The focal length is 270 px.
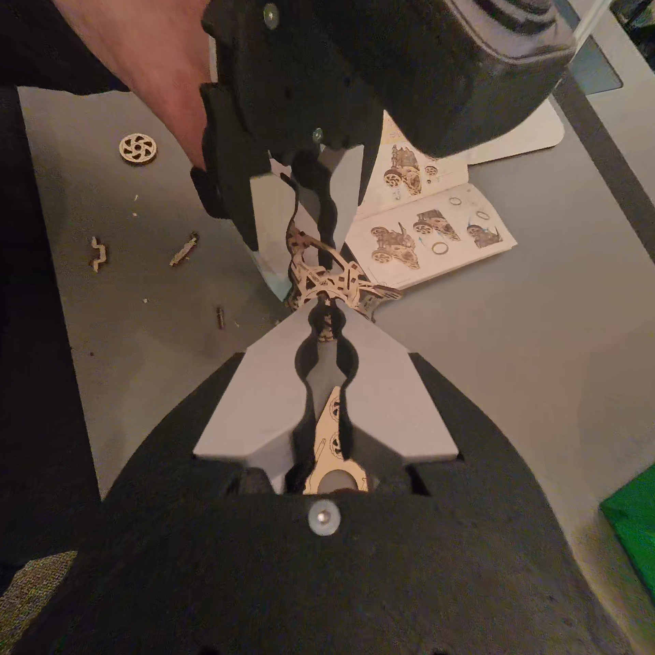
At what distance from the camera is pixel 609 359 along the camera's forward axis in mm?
272

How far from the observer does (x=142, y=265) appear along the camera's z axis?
23.6 cm

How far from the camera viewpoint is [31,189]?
239 mm

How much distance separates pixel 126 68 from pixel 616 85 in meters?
0.577

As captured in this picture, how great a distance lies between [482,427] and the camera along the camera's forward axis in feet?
0.231

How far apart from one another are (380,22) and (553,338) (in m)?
0.307

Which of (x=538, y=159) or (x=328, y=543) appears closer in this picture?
(x=328, y=543)

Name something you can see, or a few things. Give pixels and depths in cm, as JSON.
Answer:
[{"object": "loose wheel", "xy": [137, 148], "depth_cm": 25.9}]

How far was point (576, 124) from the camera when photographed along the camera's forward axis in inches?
13.47

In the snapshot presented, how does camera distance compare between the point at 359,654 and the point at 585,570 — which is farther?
the point at 585,570

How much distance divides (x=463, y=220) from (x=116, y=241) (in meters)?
0.321

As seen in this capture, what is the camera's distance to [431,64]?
0.059 meters

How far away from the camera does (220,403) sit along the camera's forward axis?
0.250 ft

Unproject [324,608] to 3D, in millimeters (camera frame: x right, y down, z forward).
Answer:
(0, 40, 40)

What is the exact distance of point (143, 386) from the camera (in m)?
0.215

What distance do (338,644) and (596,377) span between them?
1.135ft

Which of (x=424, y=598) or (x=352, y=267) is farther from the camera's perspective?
(x=352, y=267)

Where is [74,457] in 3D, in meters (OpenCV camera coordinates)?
(-0.186, 0.096, 0.203)
